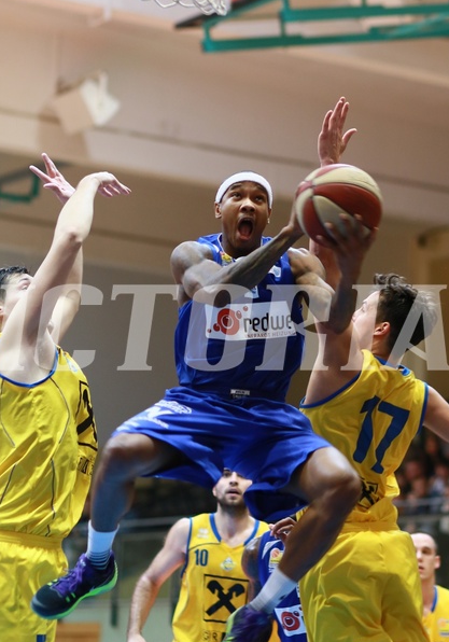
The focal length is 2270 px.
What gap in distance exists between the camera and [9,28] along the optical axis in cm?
2346

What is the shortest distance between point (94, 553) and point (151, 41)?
15.3m

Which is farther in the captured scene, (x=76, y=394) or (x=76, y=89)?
(x=76, y=89)

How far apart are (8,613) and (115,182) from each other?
7.03ft

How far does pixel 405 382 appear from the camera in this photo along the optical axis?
36.4 ft

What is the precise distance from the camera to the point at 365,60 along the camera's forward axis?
24.4 metres

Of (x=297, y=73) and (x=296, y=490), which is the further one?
(x=297, y=73)

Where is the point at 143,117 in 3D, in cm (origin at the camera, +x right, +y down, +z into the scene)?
(-88, -220, 2469)

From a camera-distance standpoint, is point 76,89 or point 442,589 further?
point 76,89

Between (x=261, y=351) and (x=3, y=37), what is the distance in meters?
14.3

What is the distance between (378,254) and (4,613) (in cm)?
2175

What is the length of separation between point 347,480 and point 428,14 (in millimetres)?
11239

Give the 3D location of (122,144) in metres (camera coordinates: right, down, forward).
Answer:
(-1.11, -1.92, 24.73)

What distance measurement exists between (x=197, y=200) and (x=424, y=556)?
1362 cm

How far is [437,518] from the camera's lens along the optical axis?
890 inches

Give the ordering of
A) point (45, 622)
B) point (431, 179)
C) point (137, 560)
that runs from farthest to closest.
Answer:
point (431, 179)
point (137, 560)
point (45, 622)

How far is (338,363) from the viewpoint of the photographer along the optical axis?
10.7 metres

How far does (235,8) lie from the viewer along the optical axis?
21057 millimetres

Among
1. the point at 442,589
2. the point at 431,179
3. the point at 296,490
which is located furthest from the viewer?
the point at 431,179

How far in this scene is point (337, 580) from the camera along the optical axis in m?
10.5

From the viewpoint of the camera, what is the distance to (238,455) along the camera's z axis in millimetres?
9560

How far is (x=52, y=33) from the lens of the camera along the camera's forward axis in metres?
23.8

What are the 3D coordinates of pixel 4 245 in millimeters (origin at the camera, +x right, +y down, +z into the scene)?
(-2550, -881, 26384)
